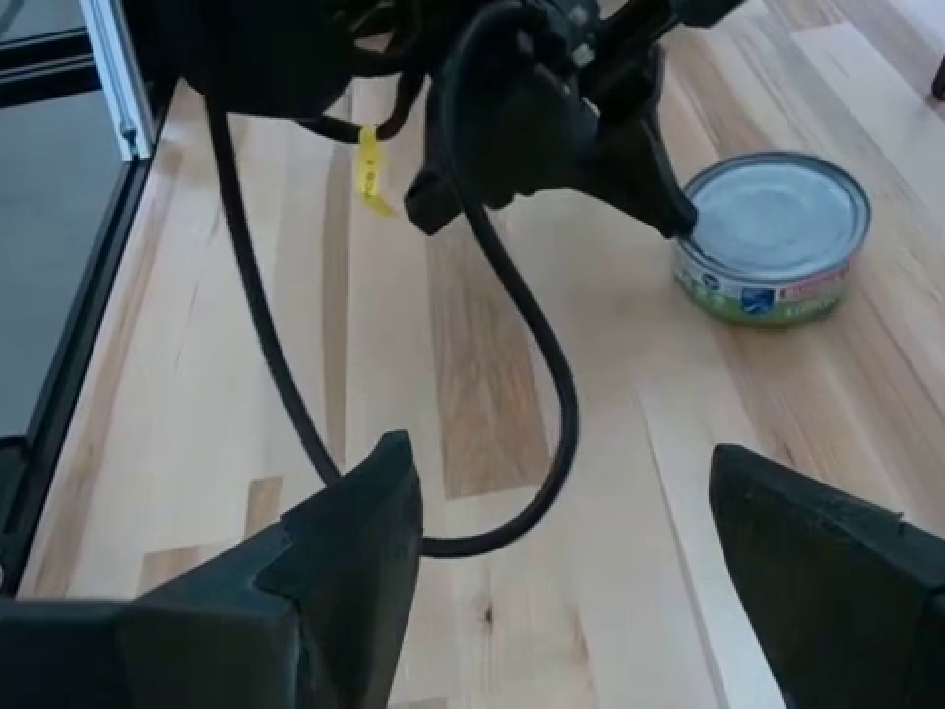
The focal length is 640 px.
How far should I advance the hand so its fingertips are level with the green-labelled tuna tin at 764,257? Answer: ~19.1cm
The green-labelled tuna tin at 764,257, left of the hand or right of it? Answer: Right
